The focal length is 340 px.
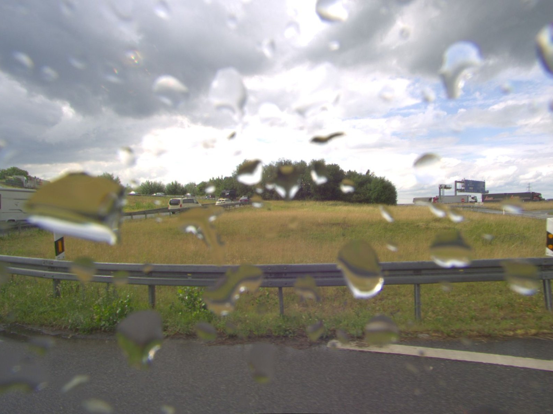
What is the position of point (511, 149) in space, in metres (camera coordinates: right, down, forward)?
(4.68, -1.11, 6.60)

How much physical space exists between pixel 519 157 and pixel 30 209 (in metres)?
28.7

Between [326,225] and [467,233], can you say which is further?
[326,225]

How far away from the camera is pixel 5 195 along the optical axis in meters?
22.8

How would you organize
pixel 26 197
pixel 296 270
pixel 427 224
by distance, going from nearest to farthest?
pixel 296 270
pixel 26 197
pixel 427 224

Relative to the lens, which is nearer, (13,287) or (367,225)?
(13,287)

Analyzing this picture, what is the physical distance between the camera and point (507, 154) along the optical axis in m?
6.57

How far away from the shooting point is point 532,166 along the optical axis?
6.30 meters

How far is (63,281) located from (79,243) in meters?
10.7

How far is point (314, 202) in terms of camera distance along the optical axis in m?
77.6

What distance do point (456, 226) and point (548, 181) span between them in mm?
21993

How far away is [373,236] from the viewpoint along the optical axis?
75.7 feet

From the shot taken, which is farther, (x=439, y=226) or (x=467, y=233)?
(x=439, y=226)

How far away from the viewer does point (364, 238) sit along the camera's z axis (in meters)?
22.3

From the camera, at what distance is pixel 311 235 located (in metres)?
24.4

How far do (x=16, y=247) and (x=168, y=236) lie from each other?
8445mm

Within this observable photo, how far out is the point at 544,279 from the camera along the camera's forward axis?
15.5 ft

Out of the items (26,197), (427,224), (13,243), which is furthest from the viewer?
(427,224)

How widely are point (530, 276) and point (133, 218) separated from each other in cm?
3076

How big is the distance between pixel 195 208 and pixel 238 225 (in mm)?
14847

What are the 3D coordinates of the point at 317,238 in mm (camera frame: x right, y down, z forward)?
(2810, 2092, 23180)

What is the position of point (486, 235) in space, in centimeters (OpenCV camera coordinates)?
(1338, 175, 2107)

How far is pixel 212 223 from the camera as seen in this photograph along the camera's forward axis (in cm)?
2917
